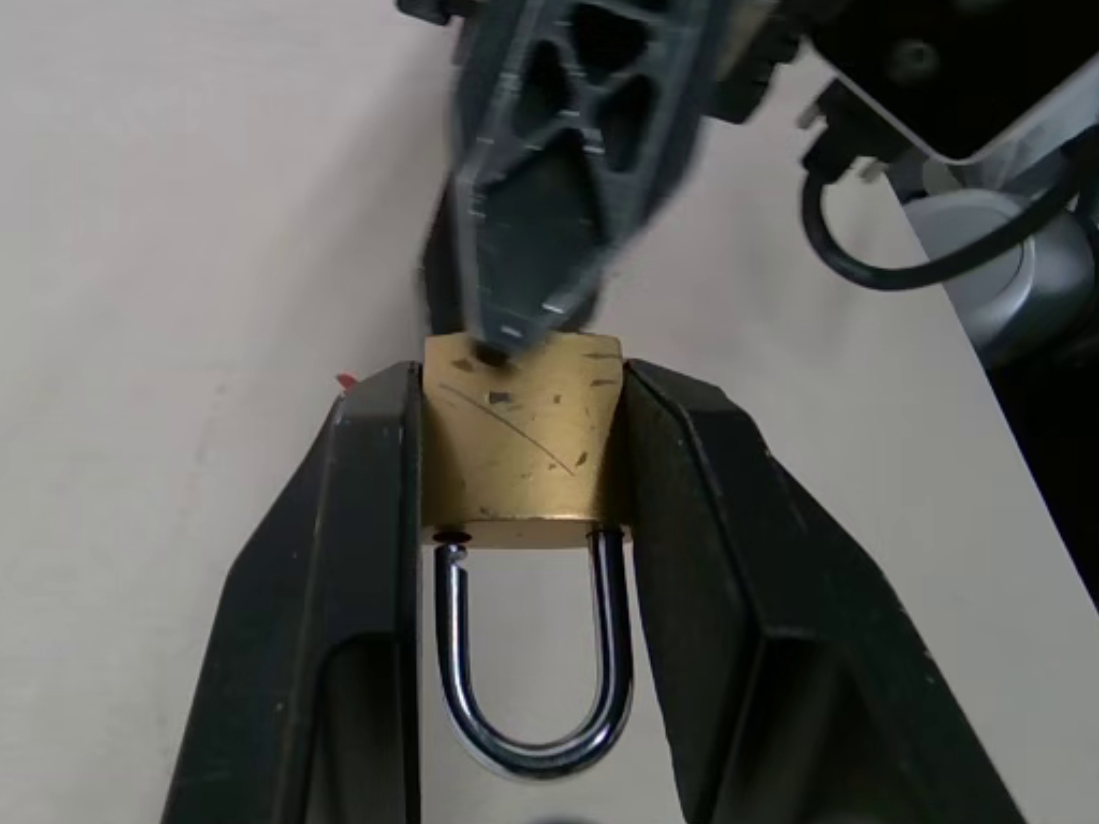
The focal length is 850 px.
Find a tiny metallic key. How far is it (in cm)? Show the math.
Location: (520, 436)
Edges: (519, 359), (534, 777)
Apparent size = sqrt((534 - 519)^2 + (777 - 359)^2) = 418 px
Actual size ≈ 4.3 cm
Distance = focal length * actual size / apparent size = 850 * 4.3 / 418 = 8.7 cm
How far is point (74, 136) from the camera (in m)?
0.252
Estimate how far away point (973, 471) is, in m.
0.207
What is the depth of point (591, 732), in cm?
8.2
